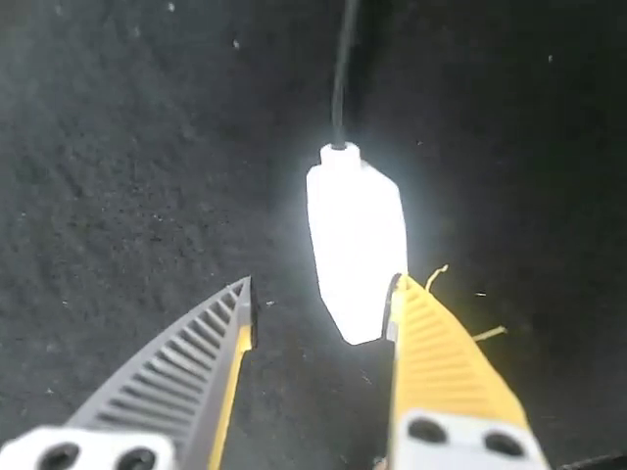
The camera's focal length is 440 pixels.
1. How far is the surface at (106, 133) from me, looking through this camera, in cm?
12.7
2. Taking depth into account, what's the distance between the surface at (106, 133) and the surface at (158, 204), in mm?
25
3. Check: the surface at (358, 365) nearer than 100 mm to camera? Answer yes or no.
no
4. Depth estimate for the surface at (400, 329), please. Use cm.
10.4
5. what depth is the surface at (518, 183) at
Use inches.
5.5
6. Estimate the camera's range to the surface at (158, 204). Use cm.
13.8
